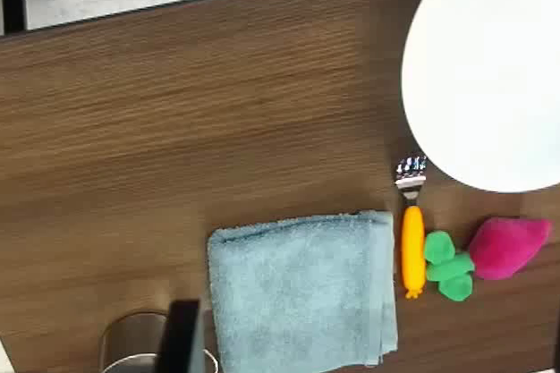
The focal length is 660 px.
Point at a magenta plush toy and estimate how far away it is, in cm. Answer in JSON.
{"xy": [510, 246], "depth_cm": 57.7}
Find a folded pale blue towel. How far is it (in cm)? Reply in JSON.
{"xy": [301, 298], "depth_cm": 60.8}
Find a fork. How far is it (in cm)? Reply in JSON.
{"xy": [412, 248], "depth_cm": 60.0}
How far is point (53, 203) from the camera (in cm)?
54.3
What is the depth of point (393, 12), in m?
0.500
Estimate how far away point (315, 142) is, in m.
0.545
